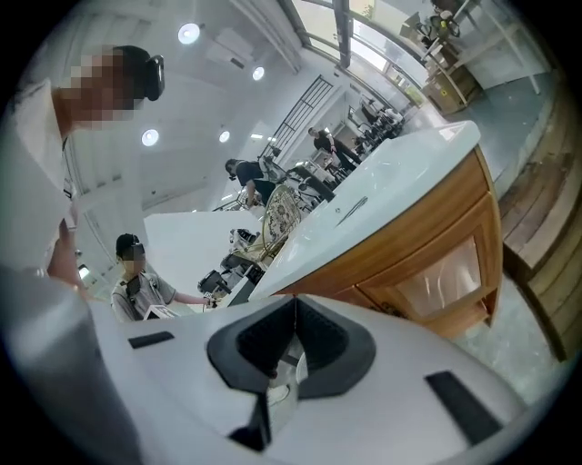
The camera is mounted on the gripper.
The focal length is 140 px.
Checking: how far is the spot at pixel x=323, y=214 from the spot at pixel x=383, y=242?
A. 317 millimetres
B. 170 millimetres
A
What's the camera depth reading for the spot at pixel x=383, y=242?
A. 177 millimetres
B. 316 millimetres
A
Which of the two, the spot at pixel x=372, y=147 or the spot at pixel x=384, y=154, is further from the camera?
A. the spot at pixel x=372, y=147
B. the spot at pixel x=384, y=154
A
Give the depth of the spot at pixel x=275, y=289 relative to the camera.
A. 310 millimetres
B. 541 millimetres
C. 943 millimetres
A
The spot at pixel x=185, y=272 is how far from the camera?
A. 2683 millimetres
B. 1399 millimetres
A
